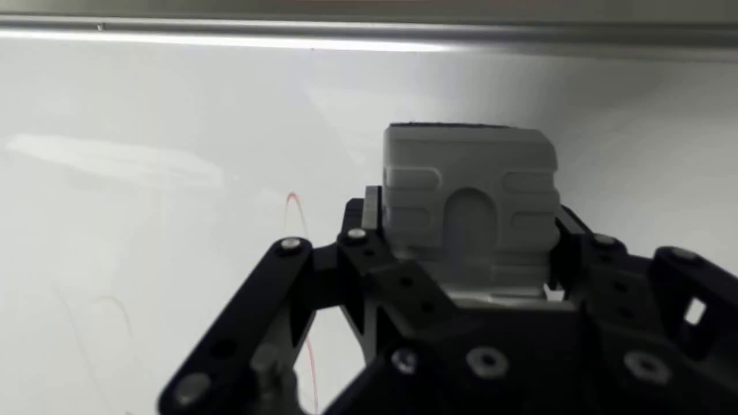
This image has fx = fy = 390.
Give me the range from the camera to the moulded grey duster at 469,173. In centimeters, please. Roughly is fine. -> 14 cm
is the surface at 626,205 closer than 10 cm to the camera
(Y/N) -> N
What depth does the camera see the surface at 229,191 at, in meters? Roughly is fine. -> 0.28 m
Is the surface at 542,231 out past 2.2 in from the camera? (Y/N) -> Y
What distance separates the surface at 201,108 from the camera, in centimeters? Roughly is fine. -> 27 cm
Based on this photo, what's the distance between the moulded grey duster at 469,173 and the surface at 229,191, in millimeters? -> 197 mm
